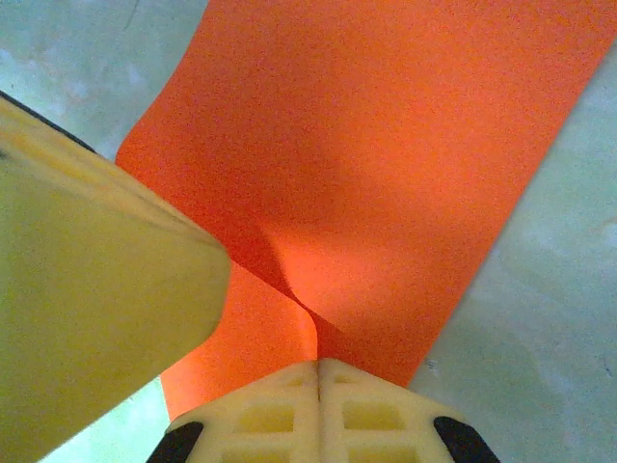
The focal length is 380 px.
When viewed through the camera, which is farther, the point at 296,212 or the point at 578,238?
the point at 296,212

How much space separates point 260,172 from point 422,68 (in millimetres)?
48

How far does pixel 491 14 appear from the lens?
83mm

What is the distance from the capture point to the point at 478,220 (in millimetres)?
84

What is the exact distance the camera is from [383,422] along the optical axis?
0.073 m

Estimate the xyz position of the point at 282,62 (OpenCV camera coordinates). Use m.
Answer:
(-0.008, -0.045, 0.100)

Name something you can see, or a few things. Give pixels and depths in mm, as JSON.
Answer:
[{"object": "sheet", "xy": [385, 164], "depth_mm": 91}]

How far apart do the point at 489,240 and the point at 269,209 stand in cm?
5.5

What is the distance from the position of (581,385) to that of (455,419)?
0.114ft

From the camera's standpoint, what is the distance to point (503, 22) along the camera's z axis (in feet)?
0.269

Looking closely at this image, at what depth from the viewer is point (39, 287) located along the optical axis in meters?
0.035

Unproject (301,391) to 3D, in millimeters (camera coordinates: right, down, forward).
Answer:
(-2, 32, 74)

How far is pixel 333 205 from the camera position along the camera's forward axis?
95 millimetres

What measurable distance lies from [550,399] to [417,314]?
0.106 feet

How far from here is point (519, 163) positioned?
0.081 meters

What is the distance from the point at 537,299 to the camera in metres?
0.080

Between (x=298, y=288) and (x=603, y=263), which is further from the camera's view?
(x=298, y=288)
